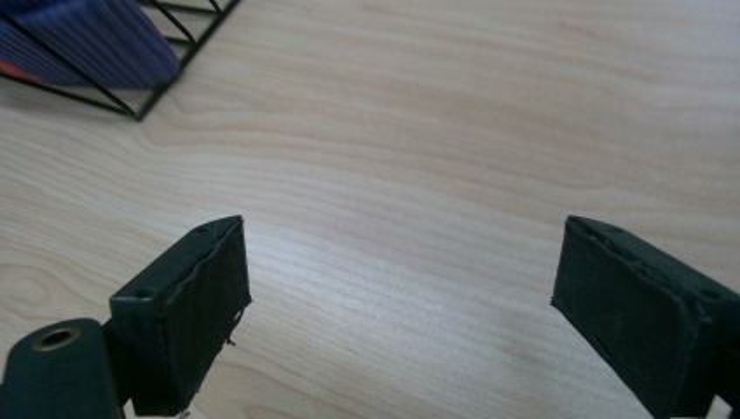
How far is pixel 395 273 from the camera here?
0.508 feet

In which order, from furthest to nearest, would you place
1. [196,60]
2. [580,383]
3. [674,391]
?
[196,60] > [580,383] > [674,391]

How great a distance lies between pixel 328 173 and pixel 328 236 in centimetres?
3.3

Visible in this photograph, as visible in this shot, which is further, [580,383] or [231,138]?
[231,138]

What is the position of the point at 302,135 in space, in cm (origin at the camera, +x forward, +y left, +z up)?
(19.8, 3.5, 3.8)

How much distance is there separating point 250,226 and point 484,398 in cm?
12.1

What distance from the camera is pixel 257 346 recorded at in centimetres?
15.2

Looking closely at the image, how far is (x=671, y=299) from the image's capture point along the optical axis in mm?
62

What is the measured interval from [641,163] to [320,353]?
5.99 inches

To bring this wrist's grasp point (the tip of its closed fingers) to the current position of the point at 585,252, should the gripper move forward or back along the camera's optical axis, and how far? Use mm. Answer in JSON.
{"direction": "back", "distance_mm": 28}

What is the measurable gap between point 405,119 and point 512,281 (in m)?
0.093

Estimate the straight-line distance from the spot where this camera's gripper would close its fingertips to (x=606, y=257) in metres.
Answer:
0.053

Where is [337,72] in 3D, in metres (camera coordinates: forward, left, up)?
(0.215, 0.018, 0.078)

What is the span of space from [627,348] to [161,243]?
0.186m

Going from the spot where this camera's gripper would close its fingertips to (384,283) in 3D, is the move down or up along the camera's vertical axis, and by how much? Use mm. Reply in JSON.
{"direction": "down", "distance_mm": 24}

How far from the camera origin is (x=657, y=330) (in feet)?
0.215

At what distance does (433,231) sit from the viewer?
160mm

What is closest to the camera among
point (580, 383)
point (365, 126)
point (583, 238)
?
point (583, 238)

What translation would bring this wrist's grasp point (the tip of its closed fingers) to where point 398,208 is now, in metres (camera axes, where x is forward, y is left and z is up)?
(0.055, -0.004, 0.007)

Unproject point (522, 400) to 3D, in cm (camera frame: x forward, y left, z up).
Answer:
(12.7, -5.1, -6.4)

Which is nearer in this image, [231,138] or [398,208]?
[398,208]

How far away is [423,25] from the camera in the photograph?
0.220m

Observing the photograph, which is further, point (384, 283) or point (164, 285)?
point (384, 283)

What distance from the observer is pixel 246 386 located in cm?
14.5

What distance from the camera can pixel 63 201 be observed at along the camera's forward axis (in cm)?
20.8

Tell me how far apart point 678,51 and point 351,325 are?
0.197 m

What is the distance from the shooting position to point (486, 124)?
0.180 m
